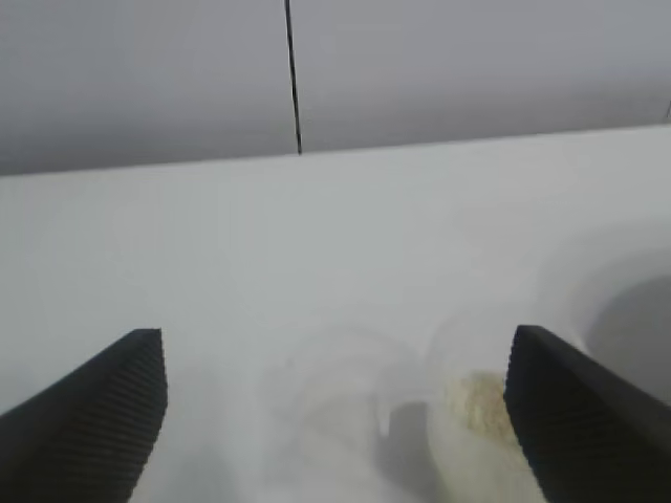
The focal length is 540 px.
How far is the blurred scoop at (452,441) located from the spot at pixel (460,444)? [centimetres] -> 0.4 cm.
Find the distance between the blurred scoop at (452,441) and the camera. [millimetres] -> 262 mm.
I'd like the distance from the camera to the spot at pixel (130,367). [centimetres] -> 10.4 cm.
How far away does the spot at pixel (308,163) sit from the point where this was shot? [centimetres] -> 47.3 cm.
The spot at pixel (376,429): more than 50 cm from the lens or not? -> Nope.
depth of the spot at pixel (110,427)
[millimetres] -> 97 mm.
